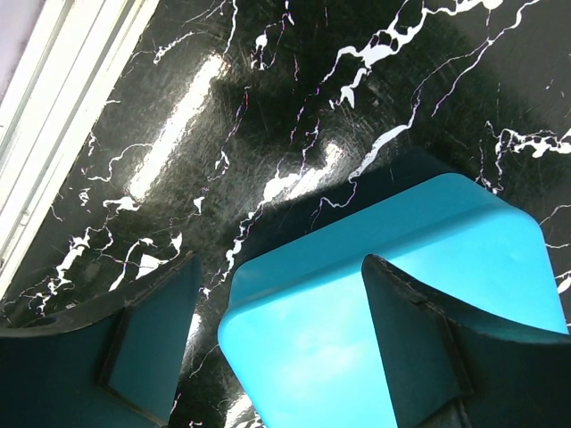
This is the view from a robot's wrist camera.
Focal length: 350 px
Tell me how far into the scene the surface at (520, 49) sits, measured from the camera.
Looks like 19.7cm.
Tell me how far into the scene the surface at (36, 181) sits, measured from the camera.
Looks like 21.6cm.
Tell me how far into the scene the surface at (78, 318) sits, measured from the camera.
Looks like 7.4cm.
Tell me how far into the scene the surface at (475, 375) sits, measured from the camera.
Looks like 6.4cm.
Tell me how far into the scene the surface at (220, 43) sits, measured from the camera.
Looks like 18.8cm.
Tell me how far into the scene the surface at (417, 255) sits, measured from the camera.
Looks like 17.5cm.
